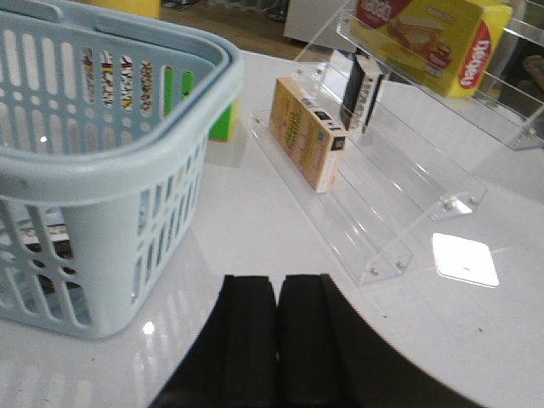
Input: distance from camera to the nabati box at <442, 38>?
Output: 41.6 cm
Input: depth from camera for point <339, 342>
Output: 8.2 cm
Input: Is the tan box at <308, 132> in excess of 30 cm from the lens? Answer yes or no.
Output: yes
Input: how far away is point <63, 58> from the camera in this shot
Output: 38.4 cm
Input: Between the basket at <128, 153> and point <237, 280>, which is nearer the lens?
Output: point <237, 280>
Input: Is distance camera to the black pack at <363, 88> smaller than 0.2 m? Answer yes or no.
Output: no
